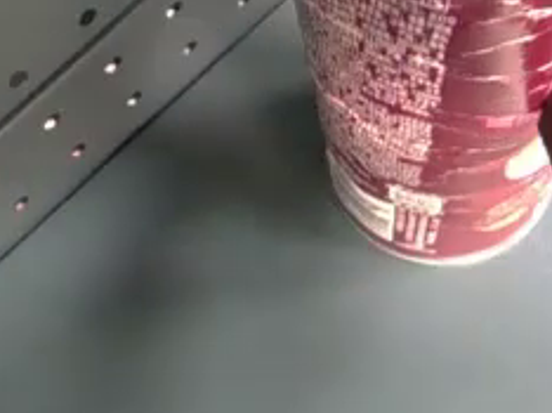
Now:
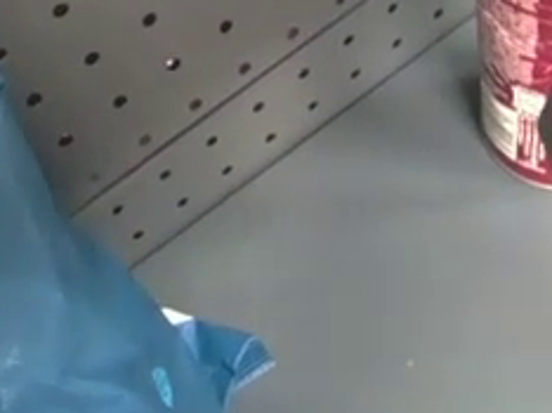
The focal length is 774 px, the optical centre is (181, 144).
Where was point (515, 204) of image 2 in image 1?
[355, 281]
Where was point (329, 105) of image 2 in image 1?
[99, 145]
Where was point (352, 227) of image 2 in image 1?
[143, 324]
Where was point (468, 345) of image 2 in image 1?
out of view
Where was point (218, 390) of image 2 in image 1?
out of view
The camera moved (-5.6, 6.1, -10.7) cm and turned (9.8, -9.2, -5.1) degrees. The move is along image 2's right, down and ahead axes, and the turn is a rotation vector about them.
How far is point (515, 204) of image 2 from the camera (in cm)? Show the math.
Match in image 1: (355, 281)
Lens distortion: small
With the camera's turn undone = (355, 281) rotated by (-9.8, 9.2, 5.1) degrees = (484, 457)
Parallax in y = 457 - 204 = 253 px
Pixels from centre = 457 - 144 = 313 px
Depth = (focal length · move down - pixels from centre · move ahead) / parallax = (774 · 6.1 - 313 · (-10.7)) / 253 = (4721.4 - (-3349.1)) / 253 = 8070.5 / 253 = 31.9 cm
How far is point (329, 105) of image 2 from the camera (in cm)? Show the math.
Match in image 1: (99, 145)
Lens distortion: small
With the camera's turn undone = (99, 145) rotated by (-9.8, 9.2, 5.1) degrees = (218, 277)
Parallax in y = 277 - 105 = 172 px
Pixels from centre = 277 - 144 = 133 px
Depth = (focal length · move down - pixels from centre · move ahead) / parallax = (774 · 6.1 - 133 · (-10.7)) / 172 = (4721.4 - (-1423.1)) / 172 = 6144.5 / 172 = 35.7 cm
